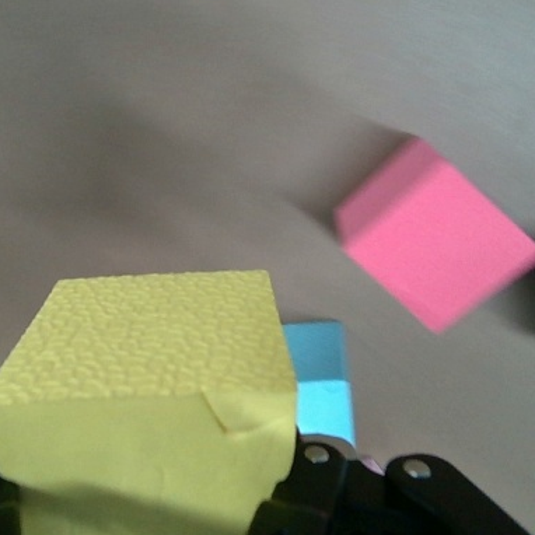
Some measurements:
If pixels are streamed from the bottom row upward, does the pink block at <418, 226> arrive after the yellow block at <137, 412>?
Yes.
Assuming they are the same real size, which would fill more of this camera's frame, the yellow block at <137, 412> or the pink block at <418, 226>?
The yellow block.
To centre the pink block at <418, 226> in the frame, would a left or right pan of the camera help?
Right.
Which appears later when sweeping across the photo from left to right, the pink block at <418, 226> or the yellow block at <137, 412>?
The pink block.
